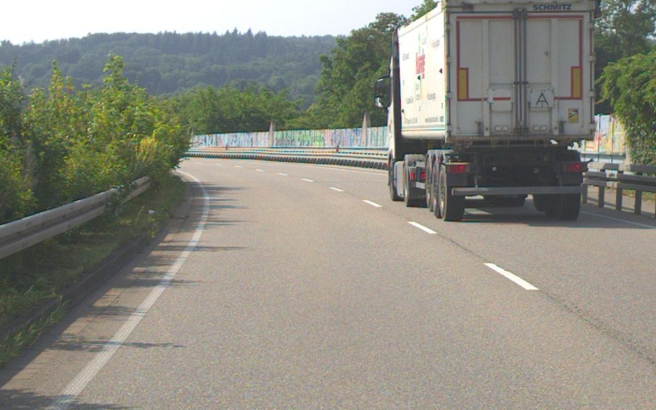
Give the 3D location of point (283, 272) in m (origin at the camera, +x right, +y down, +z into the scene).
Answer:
(-0.49, 0.74, 23.01)

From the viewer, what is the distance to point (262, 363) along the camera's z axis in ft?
46.1

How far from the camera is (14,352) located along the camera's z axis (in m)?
13.9

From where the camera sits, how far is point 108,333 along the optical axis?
53.3 ft

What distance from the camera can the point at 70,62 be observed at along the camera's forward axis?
2935cm

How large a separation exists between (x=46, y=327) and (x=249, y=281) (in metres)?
6.16

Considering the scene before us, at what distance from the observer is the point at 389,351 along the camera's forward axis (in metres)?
14.7

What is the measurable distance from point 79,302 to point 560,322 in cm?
406

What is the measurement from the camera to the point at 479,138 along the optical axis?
34.8 m

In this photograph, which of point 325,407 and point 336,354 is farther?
point 336,354

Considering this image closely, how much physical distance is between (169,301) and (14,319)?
379 cm

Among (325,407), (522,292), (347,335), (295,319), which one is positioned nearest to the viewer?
(325,407)

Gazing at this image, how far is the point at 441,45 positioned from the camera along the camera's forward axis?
3987cm

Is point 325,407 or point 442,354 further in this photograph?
point 442,354

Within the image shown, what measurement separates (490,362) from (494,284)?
6985 mm

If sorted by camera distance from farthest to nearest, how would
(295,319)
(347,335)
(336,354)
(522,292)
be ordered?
(522,292)
(295,319)
(347,335)
(336,354)

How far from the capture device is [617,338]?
15394 mm

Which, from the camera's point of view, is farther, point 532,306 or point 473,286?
point 473,286

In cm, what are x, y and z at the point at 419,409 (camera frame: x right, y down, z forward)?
(51, 113, 1172)

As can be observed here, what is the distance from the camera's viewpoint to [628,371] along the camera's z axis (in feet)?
44.4

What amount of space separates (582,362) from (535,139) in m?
20.9

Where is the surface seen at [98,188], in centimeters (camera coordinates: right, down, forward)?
(-266, -19, 2426)

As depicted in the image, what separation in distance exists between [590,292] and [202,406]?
838cm
